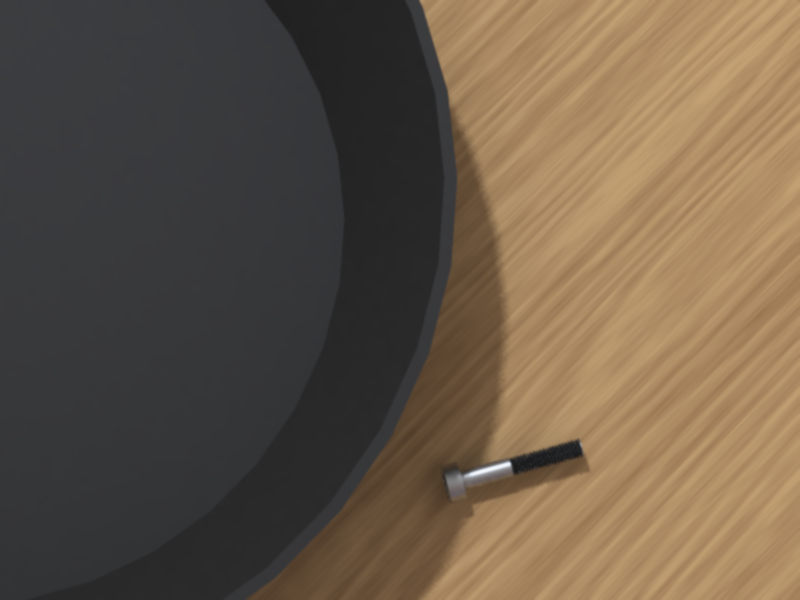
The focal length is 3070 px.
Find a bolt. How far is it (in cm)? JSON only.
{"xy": [504, 468], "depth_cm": 73.4}
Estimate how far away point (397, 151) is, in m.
0.728
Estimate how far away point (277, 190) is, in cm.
75.1
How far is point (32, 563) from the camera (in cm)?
73.3
